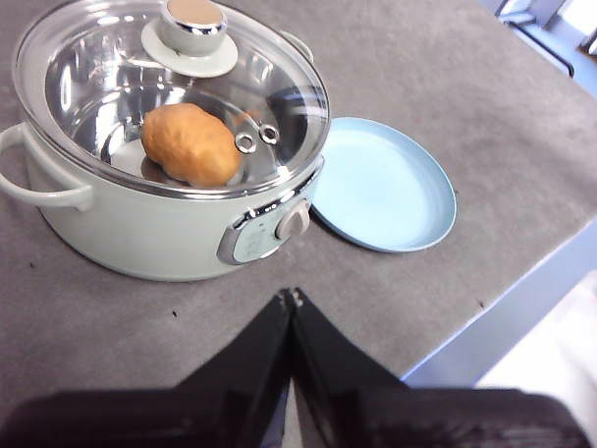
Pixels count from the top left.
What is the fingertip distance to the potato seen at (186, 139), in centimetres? Approx. 26.3 centimetres.
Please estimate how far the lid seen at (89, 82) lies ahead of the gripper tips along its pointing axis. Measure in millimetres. Approx. 272 millimetres.
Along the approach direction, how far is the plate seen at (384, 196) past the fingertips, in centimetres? Approx. 38.8 centimetres.
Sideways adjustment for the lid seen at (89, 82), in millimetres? 166 millimetres left.
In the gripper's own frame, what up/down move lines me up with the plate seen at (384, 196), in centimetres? 9.6 centimetres down.
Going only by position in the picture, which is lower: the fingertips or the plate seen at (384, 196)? The fingertips.
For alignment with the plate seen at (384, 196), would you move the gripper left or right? Right.
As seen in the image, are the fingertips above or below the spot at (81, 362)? Above.
